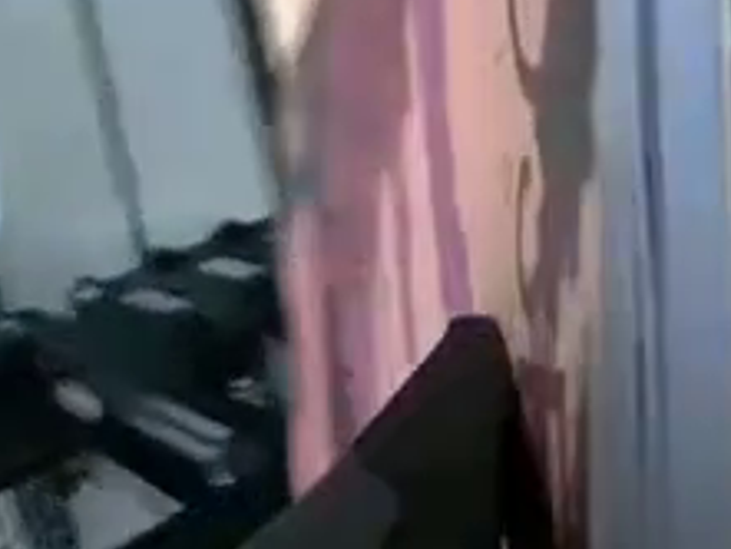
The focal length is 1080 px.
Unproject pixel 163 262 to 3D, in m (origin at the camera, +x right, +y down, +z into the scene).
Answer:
(-0.104, -0.007, 0.568)

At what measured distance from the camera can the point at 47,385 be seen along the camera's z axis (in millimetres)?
551

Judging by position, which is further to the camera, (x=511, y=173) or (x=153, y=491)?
(x=153, y=491)

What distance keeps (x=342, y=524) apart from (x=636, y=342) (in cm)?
2.1

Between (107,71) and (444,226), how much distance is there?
2.31m

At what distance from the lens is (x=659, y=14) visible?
0.213 feet

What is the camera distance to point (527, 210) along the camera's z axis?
8.7cm

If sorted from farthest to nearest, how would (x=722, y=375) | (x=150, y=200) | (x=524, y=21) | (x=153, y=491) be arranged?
1. (x=150, y=200)
2. (x=153, y=491)
3. (x=524, y=21)
4. (x=722, y=375)

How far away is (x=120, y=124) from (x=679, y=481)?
2.38 metres

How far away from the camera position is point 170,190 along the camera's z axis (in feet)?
7.48

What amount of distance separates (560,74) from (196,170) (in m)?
2.12

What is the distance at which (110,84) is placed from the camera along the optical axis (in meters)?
2.33

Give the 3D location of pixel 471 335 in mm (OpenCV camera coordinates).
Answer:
(10, 6, 100)

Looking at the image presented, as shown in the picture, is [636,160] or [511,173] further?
[511,173]

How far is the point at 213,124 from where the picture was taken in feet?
6.73

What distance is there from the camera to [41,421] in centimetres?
54.6

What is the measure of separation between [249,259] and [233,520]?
0.19 metres

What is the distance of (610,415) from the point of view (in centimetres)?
6.7

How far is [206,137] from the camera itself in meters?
2.10

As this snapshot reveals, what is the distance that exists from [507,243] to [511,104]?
0.48 inches

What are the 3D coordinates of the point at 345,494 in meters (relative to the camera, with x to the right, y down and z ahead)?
(-0.001, 0.014, 0.070)

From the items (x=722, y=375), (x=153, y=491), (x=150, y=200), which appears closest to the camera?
(x=722, y=375)

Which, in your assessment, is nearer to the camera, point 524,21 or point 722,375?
point 722,375
